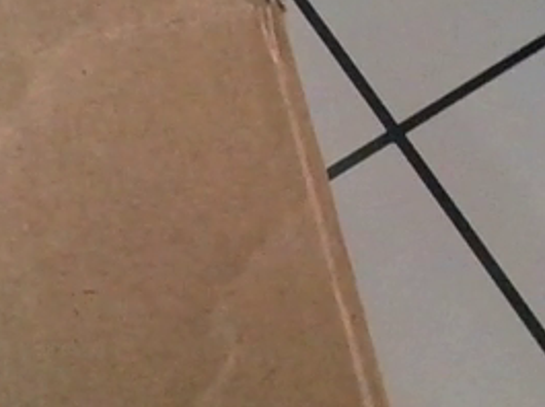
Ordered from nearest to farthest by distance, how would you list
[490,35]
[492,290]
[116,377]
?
[116,377], [492,290], [490,35]

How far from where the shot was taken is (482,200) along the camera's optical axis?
0.821 ft

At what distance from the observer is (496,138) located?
0.837ft

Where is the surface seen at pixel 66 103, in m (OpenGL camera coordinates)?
(-0.019, 0.009, -0.076)

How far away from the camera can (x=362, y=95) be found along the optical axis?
0.260m

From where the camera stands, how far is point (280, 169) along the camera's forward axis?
7.6 cm

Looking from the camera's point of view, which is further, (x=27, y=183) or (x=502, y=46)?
(x=502, y=46)

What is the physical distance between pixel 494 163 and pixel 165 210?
0.639 feet

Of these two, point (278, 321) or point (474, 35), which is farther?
point (474, 35)

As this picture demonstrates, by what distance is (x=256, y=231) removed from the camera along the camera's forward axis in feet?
0.245

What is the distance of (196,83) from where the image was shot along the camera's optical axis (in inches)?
3.06

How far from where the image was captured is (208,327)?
0.072 metres

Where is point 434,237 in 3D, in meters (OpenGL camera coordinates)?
(0.048, -0.010, -0.247)

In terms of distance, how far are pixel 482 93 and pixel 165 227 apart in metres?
0.202

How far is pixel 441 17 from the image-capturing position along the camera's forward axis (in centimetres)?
26.6

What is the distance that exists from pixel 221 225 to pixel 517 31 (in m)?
0.213

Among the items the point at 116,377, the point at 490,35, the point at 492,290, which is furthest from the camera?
the point at 490,35

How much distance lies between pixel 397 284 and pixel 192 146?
176mm

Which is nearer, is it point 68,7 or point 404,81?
point 68,7

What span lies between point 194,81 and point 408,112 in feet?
0.615

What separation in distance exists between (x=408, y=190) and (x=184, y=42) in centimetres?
18.0

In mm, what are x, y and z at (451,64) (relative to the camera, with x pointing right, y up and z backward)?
(55, 43, -262)

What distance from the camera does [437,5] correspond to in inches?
10.51
